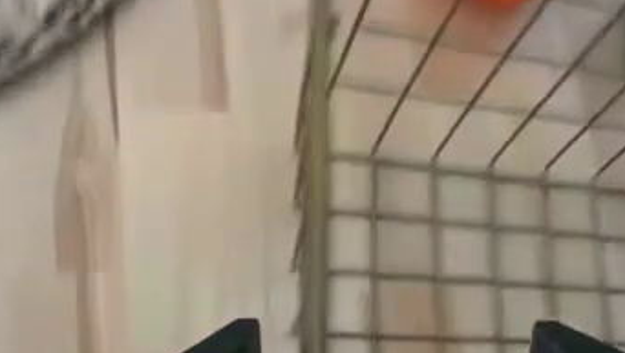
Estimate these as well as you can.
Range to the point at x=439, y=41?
Close to 281 millimeters.
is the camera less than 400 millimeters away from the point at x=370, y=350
Yes.
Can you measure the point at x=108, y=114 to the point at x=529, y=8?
Best guess: 210 millimeters.
